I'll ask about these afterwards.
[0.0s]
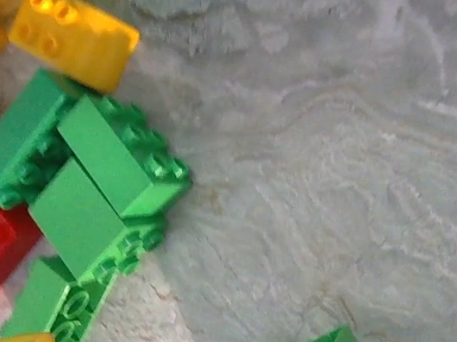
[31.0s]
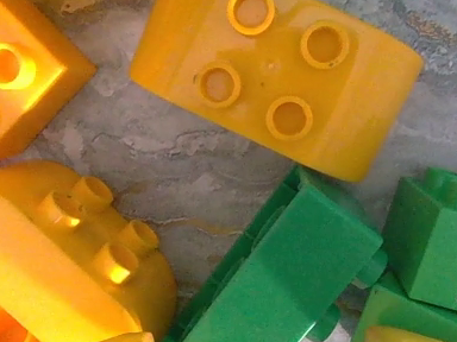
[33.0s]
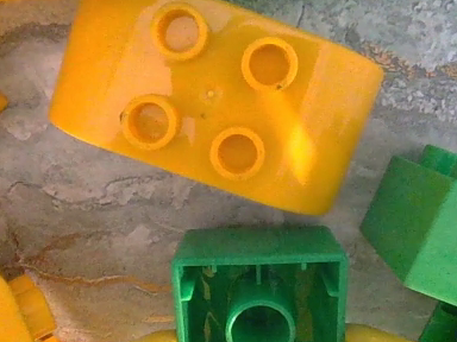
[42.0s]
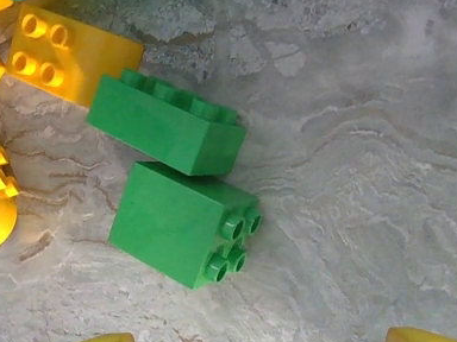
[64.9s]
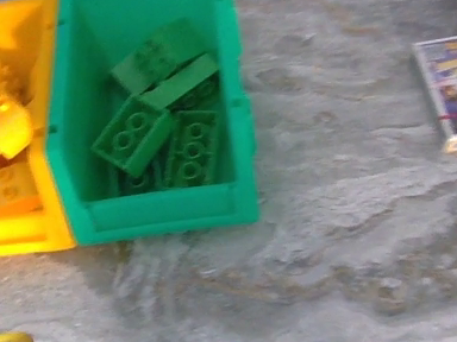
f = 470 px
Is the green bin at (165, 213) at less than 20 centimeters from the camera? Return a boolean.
false
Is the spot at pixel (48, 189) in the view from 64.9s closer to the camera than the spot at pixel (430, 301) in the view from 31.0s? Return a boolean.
false
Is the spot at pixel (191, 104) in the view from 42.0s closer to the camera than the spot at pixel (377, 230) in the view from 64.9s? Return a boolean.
true
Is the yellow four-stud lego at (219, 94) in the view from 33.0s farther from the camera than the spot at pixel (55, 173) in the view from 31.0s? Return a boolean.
false
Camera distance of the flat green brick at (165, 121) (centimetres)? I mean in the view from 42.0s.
approximately 15.9 centimeters
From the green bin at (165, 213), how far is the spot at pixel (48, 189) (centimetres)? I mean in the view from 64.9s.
approximately 7.3 centimeters
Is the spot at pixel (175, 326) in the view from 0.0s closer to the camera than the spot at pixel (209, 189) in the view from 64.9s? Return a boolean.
true
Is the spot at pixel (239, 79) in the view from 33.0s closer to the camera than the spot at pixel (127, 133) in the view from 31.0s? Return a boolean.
true
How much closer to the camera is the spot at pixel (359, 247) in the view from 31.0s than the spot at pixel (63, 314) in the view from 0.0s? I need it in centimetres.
10.8 centimeters
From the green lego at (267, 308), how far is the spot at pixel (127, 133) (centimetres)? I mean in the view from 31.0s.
approximately 5.8 centimeters
